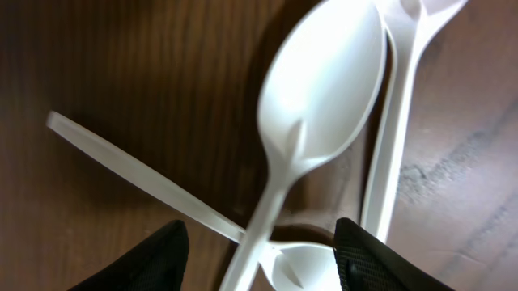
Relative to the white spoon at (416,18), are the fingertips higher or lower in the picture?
lower
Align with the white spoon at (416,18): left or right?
right
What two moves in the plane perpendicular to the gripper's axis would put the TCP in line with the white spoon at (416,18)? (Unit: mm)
56 right, then 73 up
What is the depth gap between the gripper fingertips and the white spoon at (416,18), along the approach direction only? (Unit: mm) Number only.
30
